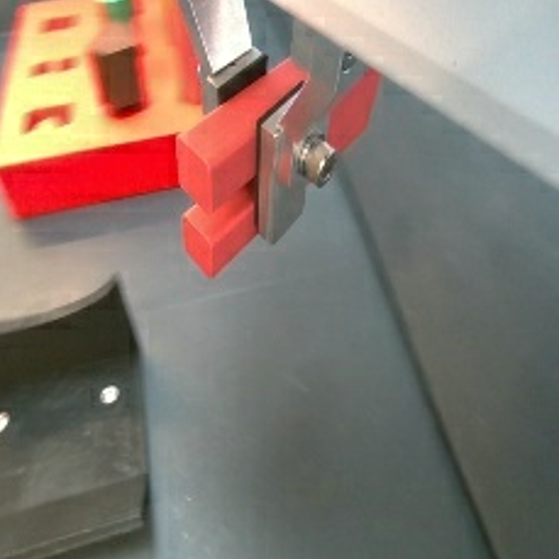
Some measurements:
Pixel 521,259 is 73 mm above the table.
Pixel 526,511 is 28 mm above the table.
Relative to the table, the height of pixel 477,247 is 59 mm.
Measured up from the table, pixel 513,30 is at 239 mm.
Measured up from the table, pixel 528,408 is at 47 mm.
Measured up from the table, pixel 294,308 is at 0 mm.
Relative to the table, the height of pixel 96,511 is 25 mm.
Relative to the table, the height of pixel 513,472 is 30 mm.
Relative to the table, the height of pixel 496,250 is 66 mm.
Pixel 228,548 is 0 mm above the table.
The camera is 268 mm above the table.
